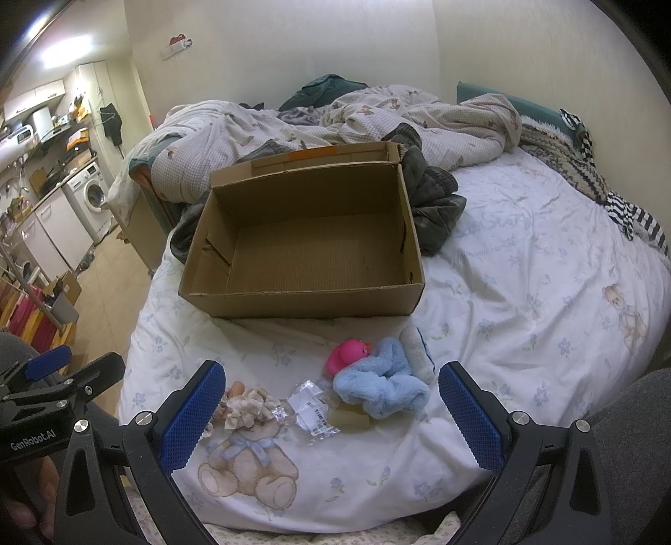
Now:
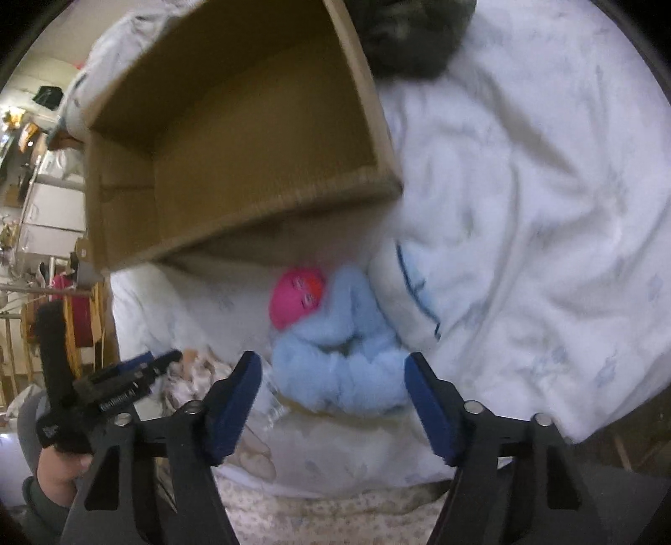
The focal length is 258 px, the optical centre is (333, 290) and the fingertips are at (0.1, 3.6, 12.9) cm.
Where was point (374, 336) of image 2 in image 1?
[401, 371]
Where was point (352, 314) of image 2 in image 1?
[392, 357]
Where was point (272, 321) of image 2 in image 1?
[333, 366]
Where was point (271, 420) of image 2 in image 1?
[314, 437]
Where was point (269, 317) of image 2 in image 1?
[323, 369]
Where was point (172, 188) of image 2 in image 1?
[249, 272]
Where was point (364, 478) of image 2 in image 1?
[385, 483]
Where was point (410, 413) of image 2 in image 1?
[425, 425]
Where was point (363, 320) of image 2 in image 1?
[397, 361]
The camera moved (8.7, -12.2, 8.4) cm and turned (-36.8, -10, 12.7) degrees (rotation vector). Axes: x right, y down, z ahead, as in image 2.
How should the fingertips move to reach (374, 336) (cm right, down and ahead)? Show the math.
In image 1: (401, 371)
Lens distortion: small
Corrected for the turn = (401, 371) rotated by (36.8, 10, -12.7) degrees = (454, 175)
Parallax in y = 175 - 336 = -161 px
Pixels from centre = 175 - 290 = -115 px
Depth = (focal length * move down - pixels from centre * move ahead) / parallax = (258 * (-12.2) - (-115) * 8.4) / (-161) = (-3147.6 - (-966)) / (-161) = -2181.6 / (-161) = 13.6 cm
Right of the camera = (x - centre x) * depth / focal length = (374 - 333) * 13.6 / 258 = 2.2 cm
Down from the camera = (y - centre y) * depth / focal length = (336 - 290) * 13.6 / 258 = 2.4 cm
Offset = (right, down, depth) - fingertips = (2.2, 2.4, 13.6) - (0.1, 3.6, 12.9) = (2.1, -1.2, 0.7) cm
Between the fingers? maybe
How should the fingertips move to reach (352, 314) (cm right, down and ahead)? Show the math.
In image 1: (392, 357)
Lens distortion: small
Corrected for the turn = (392, 357) rotated by (36.8, 10, -12.7) degrees = (444, 161)
Parallax in y = 161 - 314 = -153 px
Pixels from centre = 161 - 290 = -129 px
Depth = (focal length * move down - pixels from centre * move ahead) / parallax = (258 * (-12.2) - (-129) * 8.4) / (-153) = (-3147.6 - (-1083.6)) / (-153) = -2064 / (-153) = 13.5 cm
Right of the camera = (x - centre x) * depth / focal length = (352 - 333) * 13.5 / 258 = 1.0 cm
Down from the camera = (y - centre y) * depth / focal length = (314 - 290) * 13.5 / 258 = 1.3 cm
Offset = (right, down, depth) - fingertips = (1.0, 1.3, 13.5) - (0.1, 3.6, 12.9) = (0.9, -2.3, 0.6) cm
Between the fingers? no
